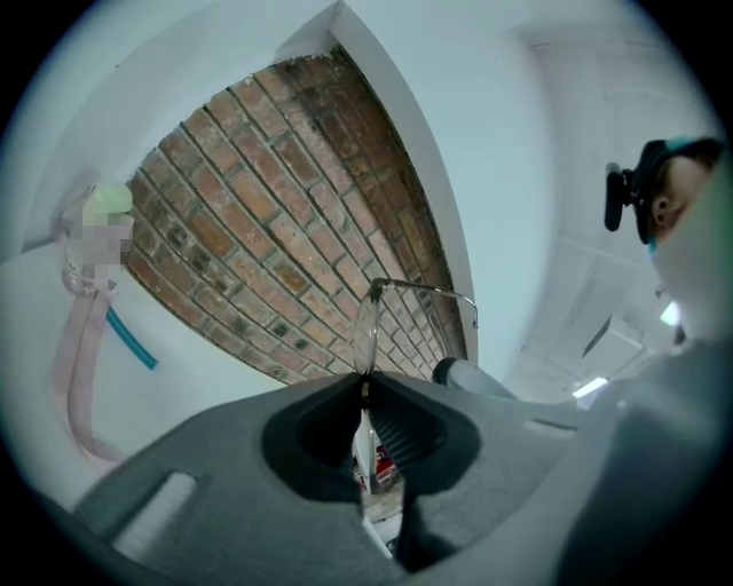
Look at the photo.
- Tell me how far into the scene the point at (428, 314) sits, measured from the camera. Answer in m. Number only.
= 0.726
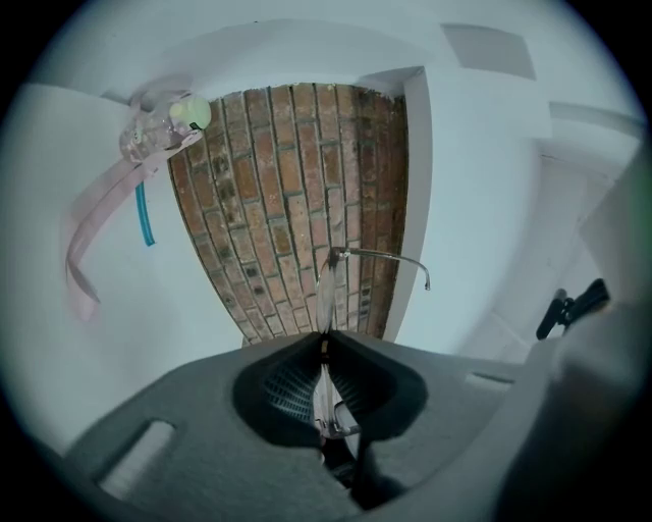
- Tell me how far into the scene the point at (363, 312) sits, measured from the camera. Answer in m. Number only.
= 0.726
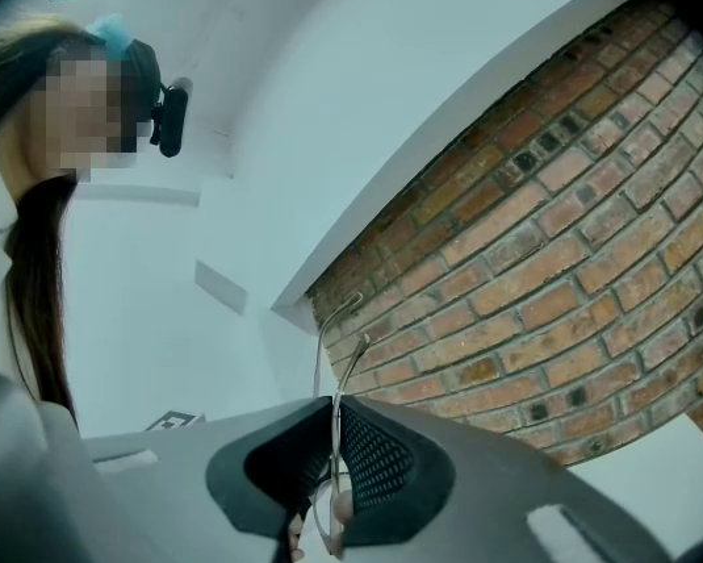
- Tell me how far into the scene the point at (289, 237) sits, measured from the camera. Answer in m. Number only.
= 0.527
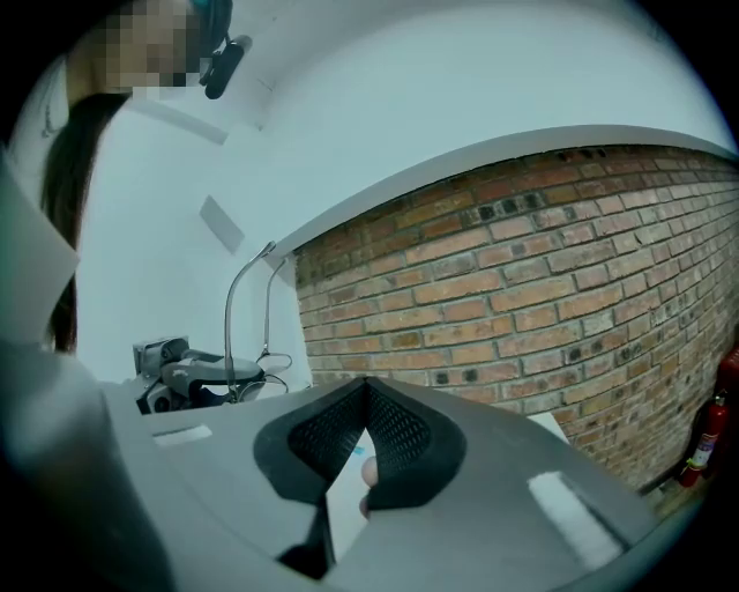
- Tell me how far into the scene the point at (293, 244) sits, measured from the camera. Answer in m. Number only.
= 0.602
